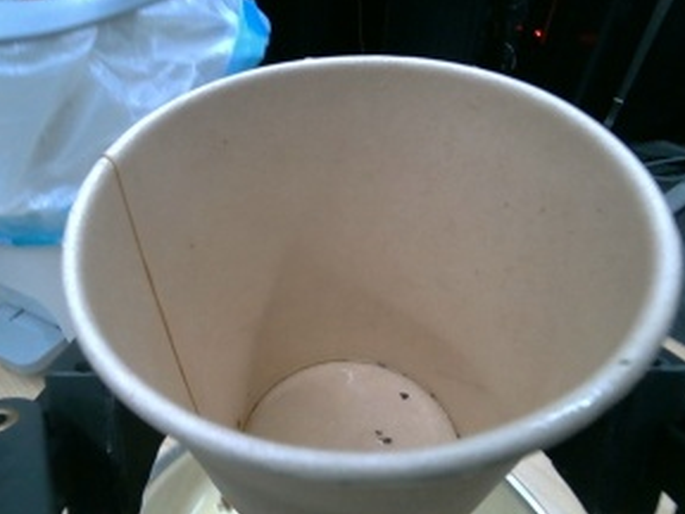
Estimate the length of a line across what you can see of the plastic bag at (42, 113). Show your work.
Physical span ≈ 10.4 cm
Edges: (34, 40), (56, 241)
Apparent span = √((56 - 34)² + (241 - 40)²) = 202 px
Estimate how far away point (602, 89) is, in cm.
186.2
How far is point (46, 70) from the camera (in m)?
0.228
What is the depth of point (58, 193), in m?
0.265
